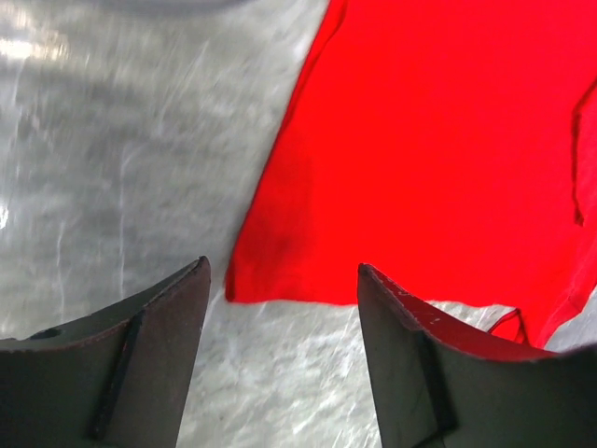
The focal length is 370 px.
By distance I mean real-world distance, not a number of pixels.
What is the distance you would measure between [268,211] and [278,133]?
4.0 cm

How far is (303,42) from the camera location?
0.568ft

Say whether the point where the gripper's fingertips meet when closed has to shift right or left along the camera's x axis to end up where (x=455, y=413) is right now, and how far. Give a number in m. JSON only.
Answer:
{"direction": "right", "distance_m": 0.032}

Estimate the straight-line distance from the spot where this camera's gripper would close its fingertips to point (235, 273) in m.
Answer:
0.047

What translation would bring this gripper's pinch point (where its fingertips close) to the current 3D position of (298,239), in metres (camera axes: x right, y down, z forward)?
(0.007, -0.010, 0.056)

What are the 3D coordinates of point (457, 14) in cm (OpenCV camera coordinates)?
(9.8, -13.0, 22.1)

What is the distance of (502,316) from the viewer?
39.7 centimetres

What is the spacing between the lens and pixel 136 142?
5.76 inches

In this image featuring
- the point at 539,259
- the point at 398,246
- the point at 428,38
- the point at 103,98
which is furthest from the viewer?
the point at 539,259

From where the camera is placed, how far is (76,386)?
0.202ft

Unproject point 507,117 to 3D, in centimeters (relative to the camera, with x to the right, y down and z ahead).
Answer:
(16.4, -8.5, 28.1)

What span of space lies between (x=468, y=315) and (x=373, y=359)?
277mm

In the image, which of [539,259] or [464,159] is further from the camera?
[539,259]

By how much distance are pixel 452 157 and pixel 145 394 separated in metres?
0.242

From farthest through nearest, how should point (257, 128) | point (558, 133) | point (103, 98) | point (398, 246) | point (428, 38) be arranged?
point (558, 133)
point (398, 246)
point (428, 38)
point (257, 128)
point (103, 98)

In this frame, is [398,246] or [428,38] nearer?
[428,38]

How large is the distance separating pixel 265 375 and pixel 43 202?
0.156m

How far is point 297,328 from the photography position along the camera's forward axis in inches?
8.98

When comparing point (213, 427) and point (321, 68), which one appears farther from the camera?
point (213, 427)

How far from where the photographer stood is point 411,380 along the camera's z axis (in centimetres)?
7.9

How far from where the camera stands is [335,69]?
186mm

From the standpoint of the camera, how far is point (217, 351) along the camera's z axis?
200 mm

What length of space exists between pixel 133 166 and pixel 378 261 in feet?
0.545

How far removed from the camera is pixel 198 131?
0.159 m

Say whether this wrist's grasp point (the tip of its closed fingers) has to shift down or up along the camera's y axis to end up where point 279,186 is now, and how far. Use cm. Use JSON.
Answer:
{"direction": "up", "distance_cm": 3.8}

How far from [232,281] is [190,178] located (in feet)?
0.190

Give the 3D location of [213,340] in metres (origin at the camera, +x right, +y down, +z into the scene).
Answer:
(-0.045, 0.061, 0.196)
